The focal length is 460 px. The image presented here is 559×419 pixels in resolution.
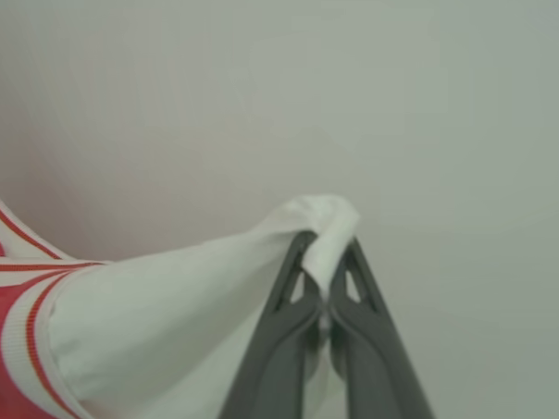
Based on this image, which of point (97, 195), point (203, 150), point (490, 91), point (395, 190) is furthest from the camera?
point (97, 195)

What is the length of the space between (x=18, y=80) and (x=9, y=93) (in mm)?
14

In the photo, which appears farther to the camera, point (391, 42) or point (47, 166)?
point (47, 166)

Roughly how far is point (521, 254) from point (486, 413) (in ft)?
0.42

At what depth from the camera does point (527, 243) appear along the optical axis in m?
0.25

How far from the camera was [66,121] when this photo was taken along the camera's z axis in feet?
1.02

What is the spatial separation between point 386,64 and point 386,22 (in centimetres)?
2.0

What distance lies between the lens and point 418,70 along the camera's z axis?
231 mm

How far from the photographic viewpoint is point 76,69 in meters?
0.29

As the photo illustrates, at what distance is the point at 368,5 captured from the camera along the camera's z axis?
22.6 centimetres

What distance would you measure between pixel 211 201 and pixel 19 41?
0.16 m

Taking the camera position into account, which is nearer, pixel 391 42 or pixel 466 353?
pixel 391 42

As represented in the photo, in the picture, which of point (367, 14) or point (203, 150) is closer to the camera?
point (367, 14)

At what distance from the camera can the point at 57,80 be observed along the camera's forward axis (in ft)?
0.98

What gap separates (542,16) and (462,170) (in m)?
0.08

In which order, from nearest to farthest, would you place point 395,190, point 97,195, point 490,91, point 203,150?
1. point 490,91
2. point 395,190
3. point 203,150
4. point 97,195

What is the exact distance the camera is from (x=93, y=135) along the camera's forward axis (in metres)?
0.31

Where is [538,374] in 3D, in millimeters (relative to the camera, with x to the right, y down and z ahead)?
(169, 108, 276)

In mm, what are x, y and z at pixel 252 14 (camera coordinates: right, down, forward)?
(-14, -106, 247)

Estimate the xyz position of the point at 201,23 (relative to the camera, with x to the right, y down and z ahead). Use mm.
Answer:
(-43, -104, 257)

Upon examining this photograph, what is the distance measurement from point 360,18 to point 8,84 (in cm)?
23.7

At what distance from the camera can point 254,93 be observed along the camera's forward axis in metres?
0.26

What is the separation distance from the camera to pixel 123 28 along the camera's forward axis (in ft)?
0.90
